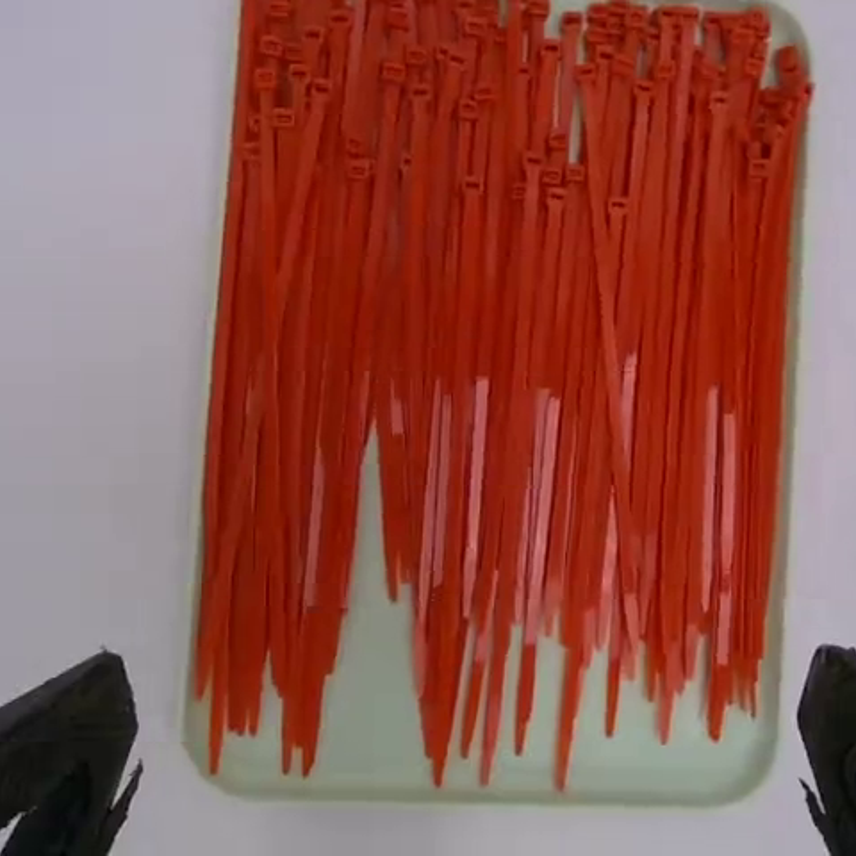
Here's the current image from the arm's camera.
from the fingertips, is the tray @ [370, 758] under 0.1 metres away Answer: no
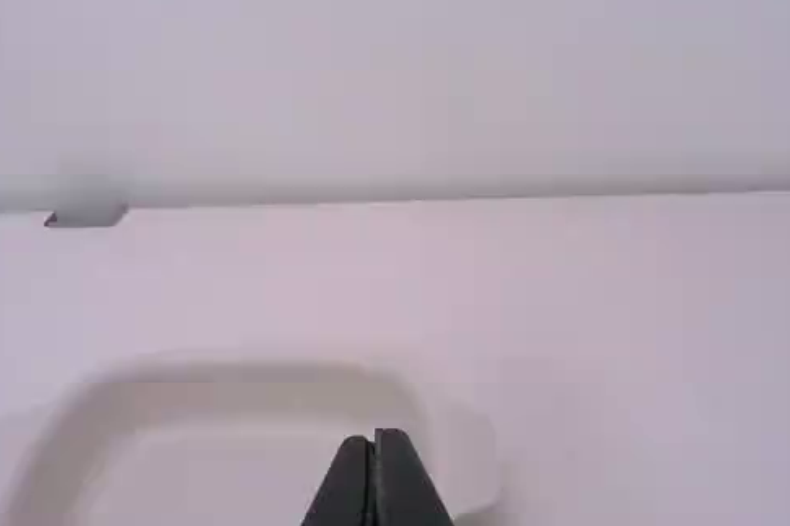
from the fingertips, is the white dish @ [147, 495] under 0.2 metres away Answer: no
